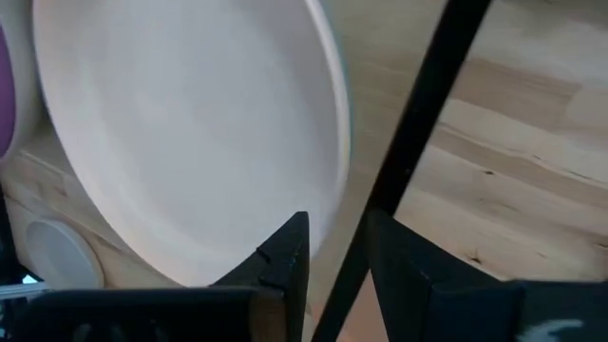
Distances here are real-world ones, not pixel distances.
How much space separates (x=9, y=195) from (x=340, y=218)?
662 mm

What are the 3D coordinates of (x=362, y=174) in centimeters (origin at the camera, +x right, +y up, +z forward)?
(5.2, -0.2, 30.8)

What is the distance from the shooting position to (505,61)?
232 mm

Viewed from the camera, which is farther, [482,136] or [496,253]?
[496,253]

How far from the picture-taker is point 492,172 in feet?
0.865

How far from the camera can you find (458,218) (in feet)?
0.947

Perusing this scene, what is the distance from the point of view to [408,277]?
0.234 ft

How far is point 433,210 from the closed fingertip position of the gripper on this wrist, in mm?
215

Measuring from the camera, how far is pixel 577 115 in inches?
8.99

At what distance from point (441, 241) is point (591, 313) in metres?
0.288

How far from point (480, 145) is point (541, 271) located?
5.19 inches

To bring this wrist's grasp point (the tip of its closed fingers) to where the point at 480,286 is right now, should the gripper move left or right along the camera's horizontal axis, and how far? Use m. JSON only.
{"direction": "right", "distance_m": 0.023}

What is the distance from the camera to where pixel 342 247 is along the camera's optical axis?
0.348 m

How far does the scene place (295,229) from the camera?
0.088 metres

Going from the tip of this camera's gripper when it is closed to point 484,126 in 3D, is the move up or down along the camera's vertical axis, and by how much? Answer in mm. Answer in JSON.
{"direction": "up", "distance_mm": 56}

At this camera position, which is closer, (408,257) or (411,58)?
(408,257)

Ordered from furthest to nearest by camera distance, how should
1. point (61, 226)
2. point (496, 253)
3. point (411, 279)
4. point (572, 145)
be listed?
point (61, 226)
point (496, 253)
point (572, 145)
point (411, 279)

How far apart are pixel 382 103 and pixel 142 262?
46.1 cm

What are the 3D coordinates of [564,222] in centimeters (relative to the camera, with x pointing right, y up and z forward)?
(21.4, -4.3, 25.7)

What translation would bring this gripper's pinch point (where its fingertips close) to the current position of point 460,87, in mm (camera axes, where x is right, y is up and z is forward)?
(111, 87, 141)

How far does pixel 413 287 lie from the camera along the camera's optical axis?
0.068m

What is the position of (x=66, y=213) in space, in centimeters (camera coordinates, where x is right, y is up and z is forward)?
(-43.0, -7.3, 53.7)

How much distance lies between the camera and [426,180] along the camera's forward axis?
0.941ft

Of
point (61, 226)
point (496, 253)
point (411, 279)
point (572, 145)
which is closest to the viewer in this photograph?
point (411, 279)

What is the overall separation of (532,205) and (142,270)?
548 millimetres

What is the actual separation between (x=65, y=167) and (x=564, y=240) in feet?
2.152
